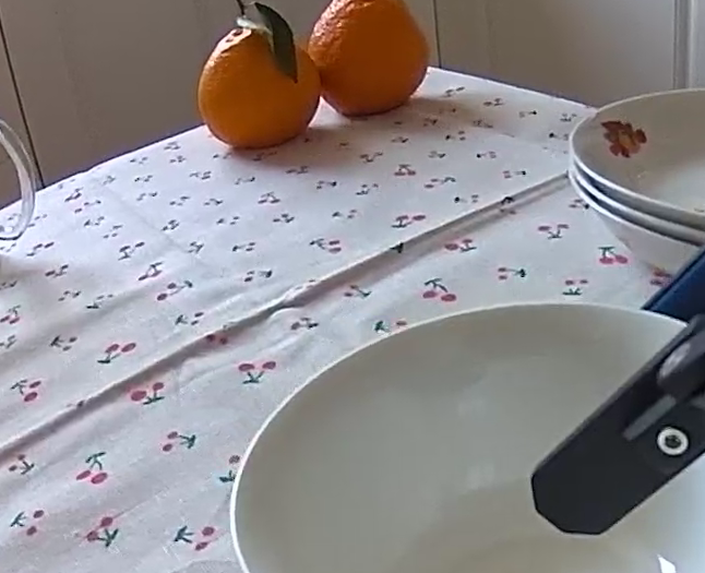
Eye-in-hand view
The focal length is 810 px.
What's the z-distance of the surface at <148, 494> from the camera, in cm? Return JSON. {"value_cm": 25.2}
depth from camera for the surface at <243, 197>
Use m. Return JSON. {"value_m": 0.458}
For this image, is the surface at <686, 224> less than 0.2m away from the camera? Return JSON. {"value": false}
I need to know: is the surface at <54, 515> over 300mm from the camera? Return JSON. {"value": false}
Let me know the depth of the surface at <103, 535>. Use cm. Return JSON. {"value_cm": 23.9}
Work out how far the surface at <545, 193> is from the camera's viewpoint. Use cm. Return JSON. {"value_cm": 39.8}
